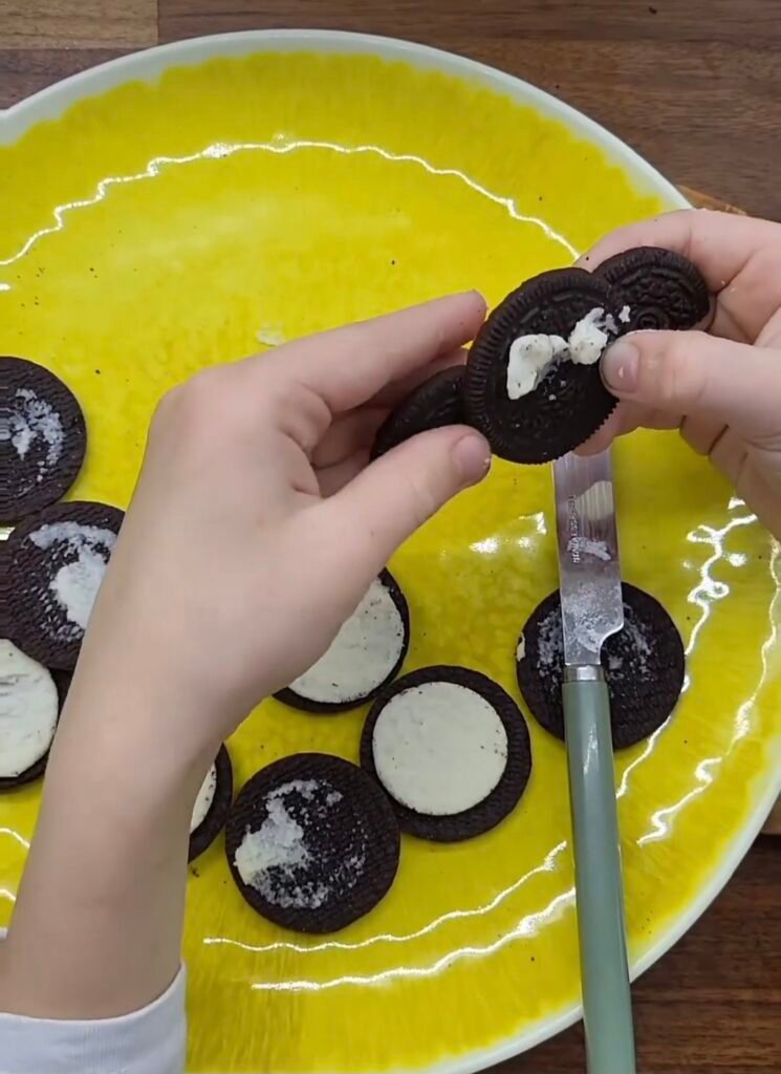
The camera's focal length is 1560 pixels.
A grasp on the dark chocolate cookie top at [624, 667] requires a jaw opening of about 4.3 centimeters.
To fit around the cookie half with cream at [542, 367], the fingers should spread 4.6 centimeters.
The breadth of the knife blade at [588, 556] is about 1.5 centimeters.
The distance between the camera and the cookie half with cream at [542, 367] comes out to 35.3 centimeters.
